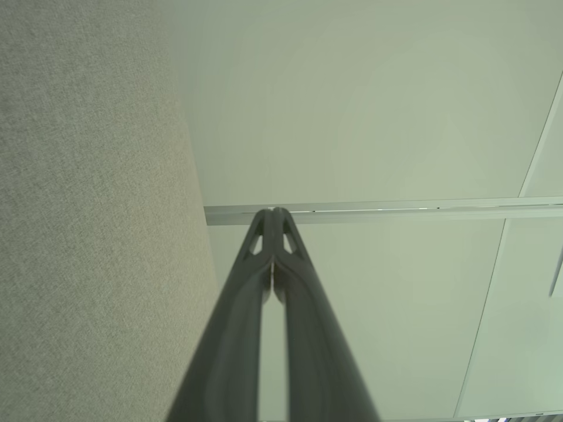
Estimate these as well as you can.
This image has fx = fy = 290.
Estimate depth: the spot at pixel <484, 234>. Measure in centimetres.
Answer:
About 89.4 cm.
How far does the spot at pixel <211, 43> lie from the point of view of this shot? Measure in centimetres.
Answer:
About 67.6 cm.
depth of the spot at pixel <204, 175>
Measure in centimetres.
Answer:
About 84.8 cm.
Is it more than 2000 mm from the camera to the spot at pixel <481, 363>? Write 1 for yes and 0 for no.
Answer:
0
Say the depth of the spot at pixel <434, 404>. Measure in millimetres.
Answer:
About 1211 mm.
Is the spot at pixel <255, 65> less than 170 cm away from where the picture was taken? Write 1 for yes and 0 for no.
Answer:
1
